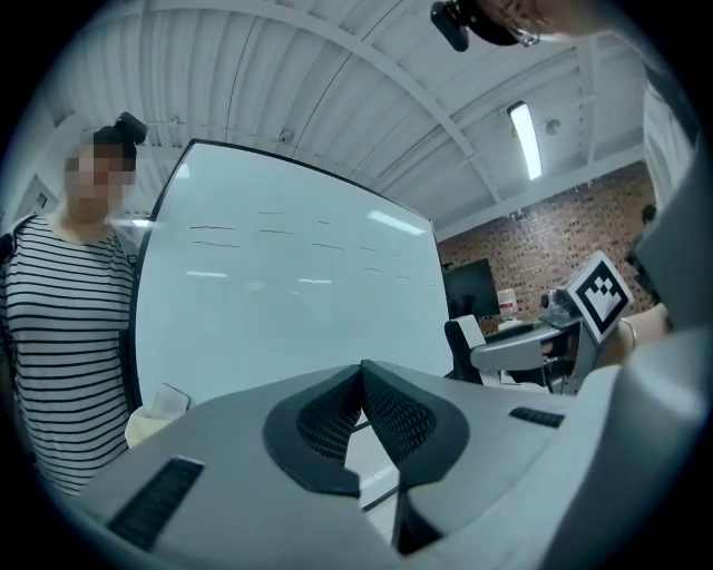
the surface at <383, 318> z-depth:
0.548m.
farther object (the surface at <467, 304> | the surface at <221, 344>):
The surface at <467, 304>.
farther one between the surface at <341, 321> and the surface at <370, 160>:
The surface at <370, 160>.
